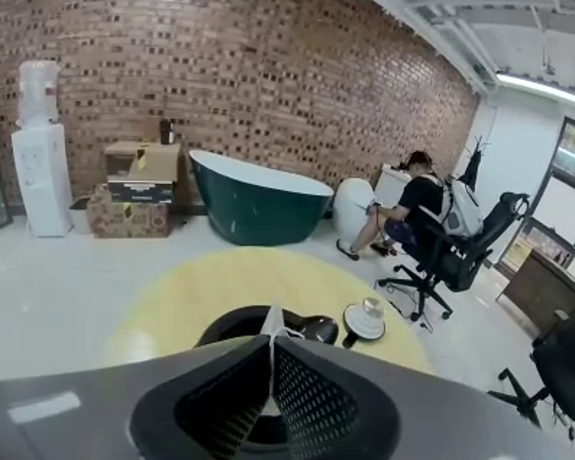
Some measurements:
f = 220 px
Question: The surface at (245,83) — depth?
Answer: The surface at (245,83) is at a depth of 1.63 m.

Question: For this image, determine the depth of the surface at (187,224).
Answer: Along the camera's viewing axis, the surface at (187,224) is 1.90 m out.

Question: From the viewpoint of this shot, is the surface at (280,143) under 1 m away?
Answer: No

Question: How much more depth does the surface at (342,68) have than the surface at (235,77)?
Answer: Compared with the surface at (235,77), the surface at (342,68) is farther from the lens by 0.26 m.

Question: How much further away from here is the surface at (343,220) than the surface at (161,232)?
Answer: In this image, the surface at (343,220) is behind the surface at (161,232) by roughly 0.60 m.

Question: how far is the surface at (235,77) from the surface at (161,232) in real life
Answer: The surface at (235,77) lies at a distance from the surface at (161,232) of about 1.41 m.

